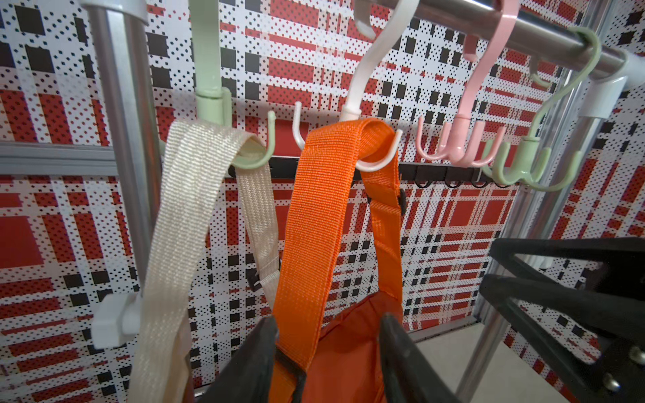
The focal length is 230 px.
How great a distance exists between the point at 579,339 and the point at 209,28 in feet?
2.99

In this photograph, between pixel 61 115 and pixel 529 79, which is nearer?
pixel 61 115

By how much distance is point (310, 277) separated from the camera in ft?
0.46

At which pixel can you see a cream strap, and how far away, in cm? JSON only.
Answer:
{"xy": [196, 181], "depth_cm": 9.8}

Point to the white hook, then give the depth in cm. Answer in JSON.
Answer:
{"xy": [374, 167], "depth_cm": 18.2}

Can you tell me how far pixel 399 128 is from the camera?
439 mm

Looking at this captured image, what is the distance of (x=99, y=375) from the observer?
403 millimetres

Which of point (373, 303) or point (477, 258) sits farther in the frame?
point (477, 258)

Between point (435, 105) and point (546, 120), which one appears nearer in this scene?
point (435, 105)

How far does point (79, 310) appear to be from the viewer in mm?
353

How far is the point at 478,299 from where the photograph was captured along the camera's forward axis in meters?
0.76

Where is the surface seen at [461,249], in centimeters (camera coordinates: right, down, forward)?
(39.1, 13.6, 65.5)

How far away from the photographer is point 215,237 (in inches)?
15.46

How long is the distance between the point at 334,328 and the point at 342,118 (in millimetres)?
317

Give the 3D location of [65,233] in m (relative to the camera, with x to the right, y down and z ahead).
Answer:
(-0.357, 0.044, 0.310)

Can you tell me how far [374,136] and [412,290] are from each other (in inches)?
23.99

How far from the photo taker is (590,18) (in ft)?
1.67

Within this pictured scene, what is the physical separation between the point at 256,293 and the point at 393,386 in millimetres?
452

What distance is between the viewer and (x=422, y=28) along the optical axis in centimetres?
38.5
